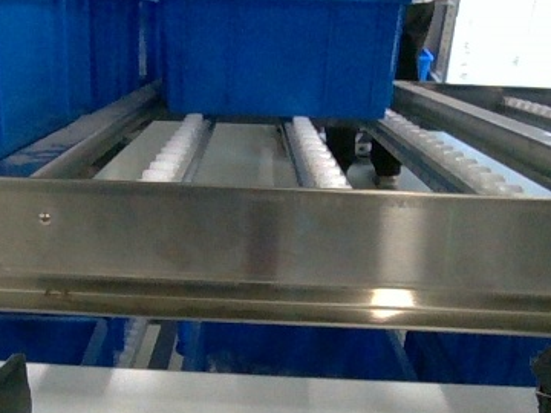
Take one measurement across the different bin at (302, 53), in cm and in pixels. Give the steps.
True size ~ 32.7 cm
Endpoints: (161, 50), (395, 55)
Size in the image = sqrt((395 - 161)**2 + (55 - 50)**2) = 234 px
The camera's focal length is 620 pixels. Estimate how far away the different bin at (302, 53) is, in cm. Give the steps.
Depth = focal length * true size / size in the image = 620 * 32.7 / 234 = 86.6 cm
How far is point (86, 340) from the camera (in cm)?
106.0
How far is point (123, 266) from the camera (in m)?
0.422
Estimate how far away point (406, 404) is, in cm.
48.2
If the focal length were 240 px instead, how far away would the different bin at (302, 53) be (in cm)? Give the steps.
Depth = focal length * true size / size in the image = 240 * 32.7 / 234 = 33.5 cm
